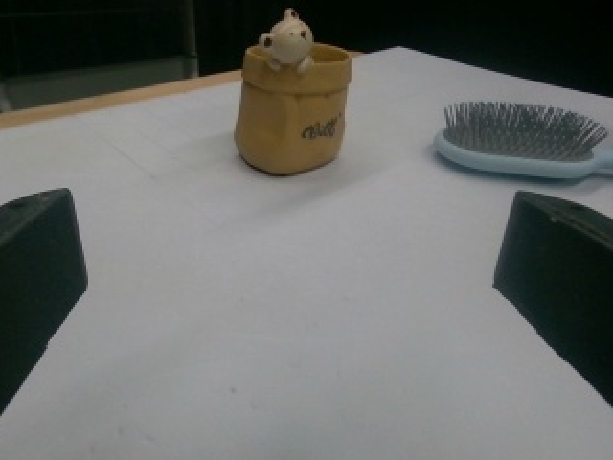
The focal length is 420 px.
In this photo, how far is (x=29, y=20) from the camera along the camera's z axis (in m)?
1.33

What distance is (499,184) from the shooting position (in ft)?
1.06

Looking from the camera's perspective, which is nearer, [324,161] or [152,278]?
[152,278]

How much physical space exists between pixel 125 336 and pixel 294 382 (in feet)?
0.24

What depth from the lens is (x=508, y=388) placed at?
0.17 meters

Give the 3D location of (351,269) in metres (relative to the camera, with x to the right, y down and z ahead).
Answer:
(0.023, 0.021, 0.224)

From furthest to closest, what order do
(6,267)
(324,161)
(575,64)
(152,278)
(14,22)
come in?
1. (14,22)
2. (575,64)
3. (324,161)
4. (152,278)
5. (6,267)

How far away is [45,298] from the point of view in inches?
2.70

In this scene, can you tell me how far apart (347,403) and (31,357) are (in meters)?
0.12

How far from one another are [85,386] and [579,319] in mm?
156

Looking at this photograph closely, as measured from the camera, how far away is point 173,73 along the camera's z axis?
5.791 ft

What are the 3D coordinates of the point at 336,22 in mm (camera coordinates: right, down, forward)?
(105, -759, 1525)

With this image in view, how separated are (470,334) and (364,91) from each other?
0.36m

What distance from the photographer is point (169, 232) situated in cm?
23.3

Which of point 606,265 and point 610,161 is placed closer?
point 606,265

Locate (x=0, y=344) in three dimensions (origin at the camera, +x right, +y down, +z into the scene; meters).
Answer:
(-0.045, 0.017, 0.057)

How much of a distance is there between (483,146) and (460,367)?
0.698ft

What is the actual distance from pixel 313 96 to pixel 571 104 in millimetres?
381

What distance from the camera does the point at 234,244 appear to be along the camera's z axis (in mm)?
231

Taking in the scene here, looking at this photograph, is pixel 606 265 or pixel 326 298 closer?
pixel 606 265

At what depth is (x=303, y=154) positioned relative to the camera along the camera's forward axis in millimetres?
293

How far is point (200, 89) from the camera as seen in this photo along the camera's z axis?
0.46 m

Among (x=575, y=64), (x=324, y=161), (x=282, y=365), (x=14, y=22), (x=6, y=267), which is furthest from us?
(x=14, y=22)
